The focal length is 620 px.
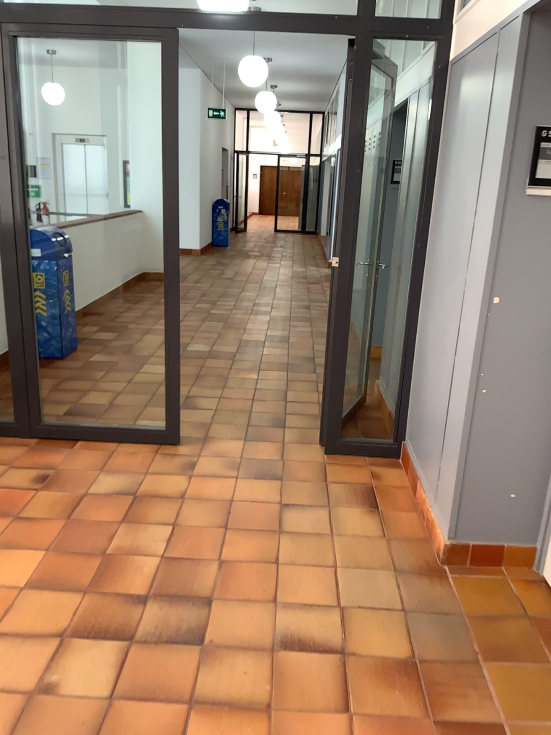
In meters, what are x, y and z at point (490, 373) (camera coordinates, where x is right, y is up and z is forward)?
(0.86, -0.06, 2.45)

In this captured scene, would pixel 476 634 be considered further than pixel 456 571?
No

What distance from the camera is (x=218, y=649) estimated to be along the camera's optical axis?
2.14 meters

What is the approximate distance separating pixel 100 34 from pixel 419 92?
65.7 inches

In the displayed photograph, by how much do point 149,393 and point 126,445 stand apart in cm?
84

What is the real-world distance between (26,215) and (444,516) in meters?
2.76

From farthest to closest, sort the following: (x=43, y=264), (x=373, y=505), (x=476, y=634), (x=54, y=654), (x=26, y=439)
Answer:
(x=43, y=264), (x=26, y=439), (x=373, y=505), (x=476, y=634), (x=54, y=654)

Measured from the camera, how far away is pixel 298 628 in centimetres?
225

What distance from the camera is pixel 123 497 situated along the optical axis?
311 centimetres

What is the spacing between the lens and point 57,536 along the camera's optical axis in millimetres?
2732

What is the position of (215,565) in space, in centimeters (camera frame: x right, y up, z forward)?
(-25, -87, 259)

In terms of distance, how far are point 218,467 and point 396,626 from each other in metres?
1.47

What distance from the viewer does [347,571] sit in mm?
2594

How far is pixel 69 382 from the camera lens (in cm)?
468

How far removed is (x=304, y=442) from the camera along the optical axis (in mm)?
3900

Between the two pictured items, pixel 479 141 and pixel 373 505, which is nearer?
pixel 479 141

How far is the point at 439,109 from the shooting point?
3027 mm

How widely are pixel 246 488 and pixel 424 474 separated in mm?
931

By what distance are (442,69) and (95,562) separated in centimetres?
279

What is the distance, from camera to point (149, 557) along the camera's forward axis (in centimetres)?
263

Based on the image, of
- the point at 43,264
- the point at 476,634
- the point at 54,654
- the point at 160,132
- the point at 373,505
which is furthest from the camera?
the point at 43,264

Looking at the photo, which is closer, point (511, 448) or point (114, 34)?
point (511, 448)

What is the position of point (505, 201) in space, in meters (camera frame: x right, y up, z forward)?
(0.86, 0.59, 2.28)
